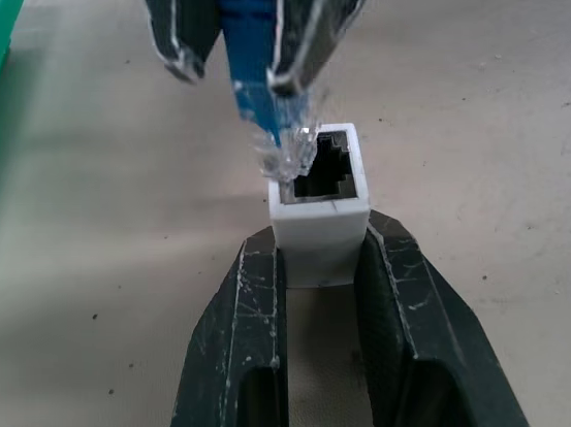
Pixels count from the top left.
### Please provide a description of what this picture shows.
Over a pale, speckled surface, dark jaws at the bottom hold a white socket block while another pair of dark jaws at the top holds a blue item with a clear plug close to the socket opening.

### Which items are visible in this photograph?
Visible are a white block with a dark socket opening, a clear plug on a blue cable or body, two sets of dark gripper jaws, a pale surface and part of a green object.

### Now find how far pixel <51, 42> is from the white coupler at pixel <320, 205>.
~5.6 inches.

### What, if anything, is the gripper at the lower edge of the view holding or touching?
The gripper is holding a white block with a socket opening in its top between its two dark jaws.

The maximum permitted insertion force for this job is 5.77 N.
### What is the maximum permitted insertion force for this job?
The maximum permitted insertion force is 5.77 N.

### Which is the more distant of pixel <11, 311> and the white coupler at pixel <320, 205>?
Pixel <11, 311>.

